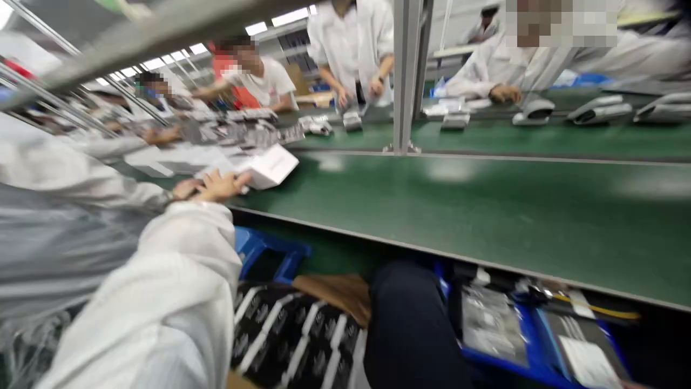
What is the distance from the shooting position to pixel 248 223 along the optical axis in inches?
27.63

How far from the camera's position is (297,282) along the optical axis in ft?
2.174

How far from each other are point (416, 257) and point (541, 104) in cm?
69.4

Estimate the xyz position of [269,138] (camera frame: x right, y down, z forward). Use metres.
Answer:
(-0.313, -0.268, 0.645)

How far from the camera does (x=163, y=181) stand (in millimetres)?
752

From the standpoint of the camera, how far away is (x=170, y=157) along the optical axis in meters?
0.653

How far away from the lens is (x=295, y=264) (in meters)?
0.876

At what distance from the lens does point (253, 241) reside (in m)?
0.691

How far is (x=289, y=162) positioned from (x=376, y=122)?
84.8 cm

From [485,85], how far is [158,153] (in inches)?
59.83

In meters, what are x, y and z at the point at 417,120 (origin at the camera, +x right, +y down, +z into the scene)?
(0.282, -0.394, 0.710)

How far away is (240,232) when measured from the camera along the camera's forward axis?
0.675 metres

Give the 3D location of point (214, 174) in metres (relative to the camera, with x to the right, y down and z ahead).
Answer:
(-0.359, -0.058, 0.443)

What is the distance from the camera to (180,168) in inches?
27.18

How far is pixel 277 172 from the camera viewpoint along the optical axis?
1.442 ft
